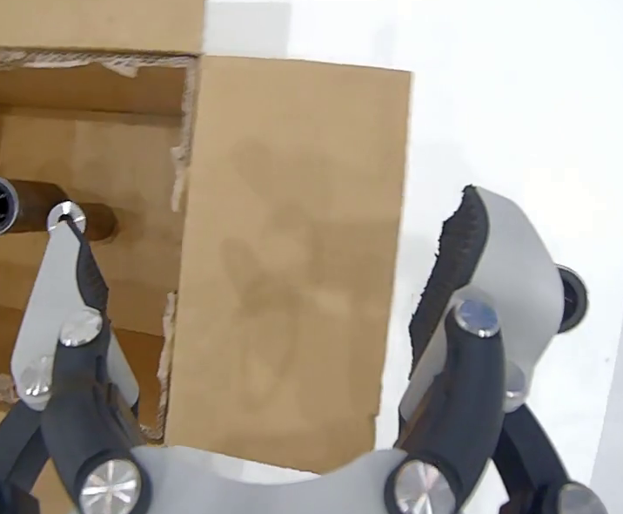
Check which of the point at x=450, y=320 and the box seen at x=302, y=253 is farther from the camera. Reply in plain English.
It would be the box seen at x=302, y=253.

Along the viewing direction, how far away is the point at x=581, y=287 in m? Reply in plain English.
Looks like 0.300 m.

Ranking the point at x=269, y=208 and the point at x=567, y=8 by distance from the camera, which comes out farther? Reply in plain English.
The point at x=567, y=8 is farther.

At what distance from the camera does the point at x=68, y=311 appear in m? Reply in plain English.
0.090 m or so.

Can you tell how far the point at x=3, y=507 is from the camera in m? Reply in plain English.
It's roughly 0.069 m from the lens.

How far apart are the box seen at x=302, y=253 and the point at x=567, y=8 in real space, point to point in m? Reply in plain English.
Looks like 0.326 m.

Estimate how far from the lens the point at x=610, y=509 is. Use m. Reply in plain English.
Somewhere near 0.964 m.

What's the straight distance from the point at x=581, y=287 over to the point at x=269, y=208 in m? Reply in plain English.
I'd say 0.231 m.

